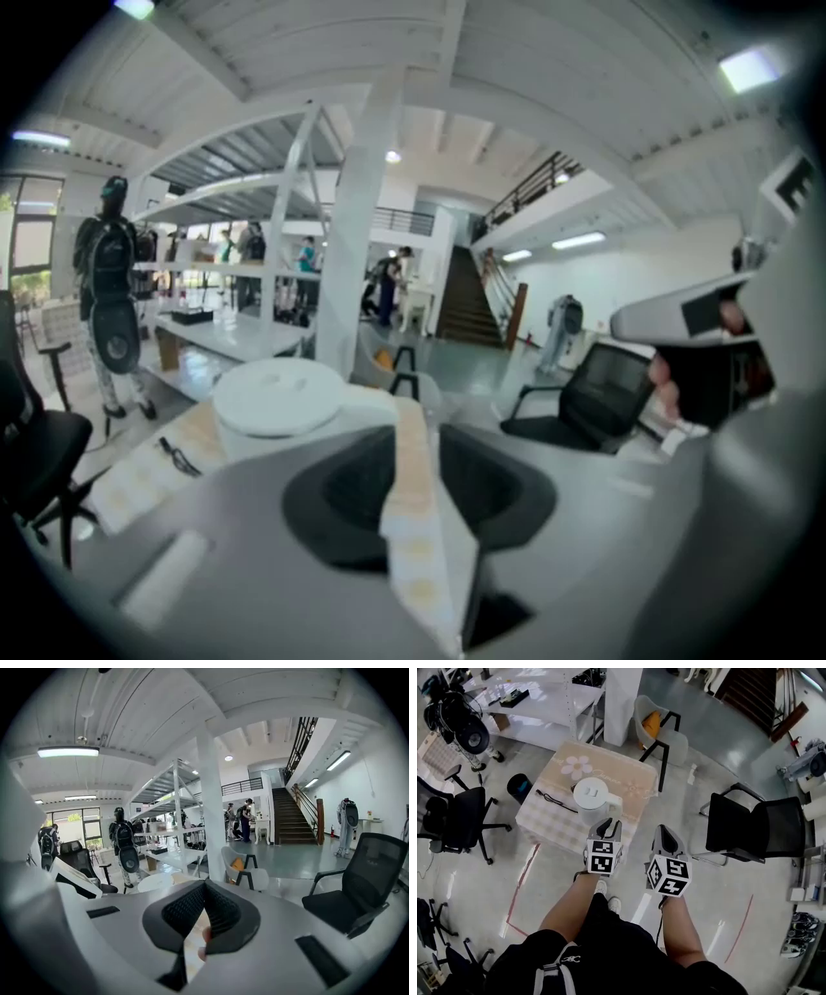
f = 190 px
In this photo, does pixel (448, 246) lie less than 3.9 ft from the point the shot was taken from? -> no
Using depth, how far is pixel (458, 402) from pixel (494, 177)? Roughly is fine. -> 24 ft
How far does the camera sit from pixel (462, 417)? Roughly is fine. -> 4 ft
